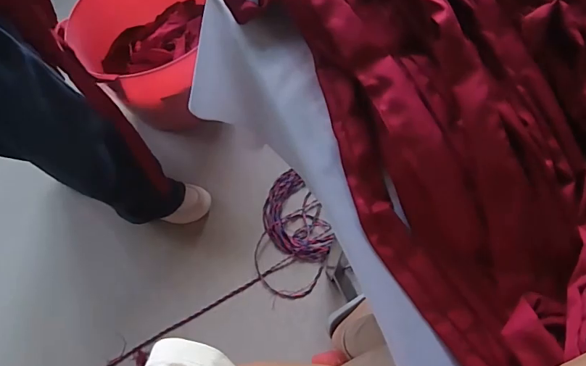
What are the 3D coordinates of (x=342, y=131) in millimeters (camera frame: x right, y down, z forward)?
(44, -46, 393)

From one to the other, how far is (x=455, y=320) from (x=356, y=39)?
10.04 inches

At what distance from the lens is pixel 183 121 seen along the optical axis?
119.5 centimetres

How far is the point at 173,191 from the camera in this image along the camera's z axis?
1.086 m

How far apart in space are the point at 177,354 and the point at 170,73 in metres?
1.171

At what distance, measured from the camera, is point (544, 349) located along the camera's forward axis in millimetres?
278

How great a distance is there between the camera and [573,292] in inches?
11.87

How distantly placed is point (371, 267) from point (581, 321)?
0.600 ft

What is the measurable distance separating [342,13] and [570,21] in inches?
9.44

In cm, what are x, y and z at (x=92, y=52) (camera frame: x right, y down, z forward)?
(-54.8, -38.7, 112.8)

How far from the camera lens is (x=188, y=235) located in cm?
117.1

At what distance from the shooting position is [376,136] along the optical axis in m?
0.388

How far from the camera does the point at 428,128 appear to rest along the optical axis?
0.346 m

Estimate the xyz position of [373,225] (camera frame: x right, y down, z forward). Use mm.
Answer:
(68, 35, 370)

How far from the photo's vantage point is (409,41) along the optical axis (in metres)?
0.376

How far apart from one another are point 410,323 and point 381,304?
0.098ft

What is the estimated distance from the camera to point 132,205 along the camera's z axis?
1.062 metres
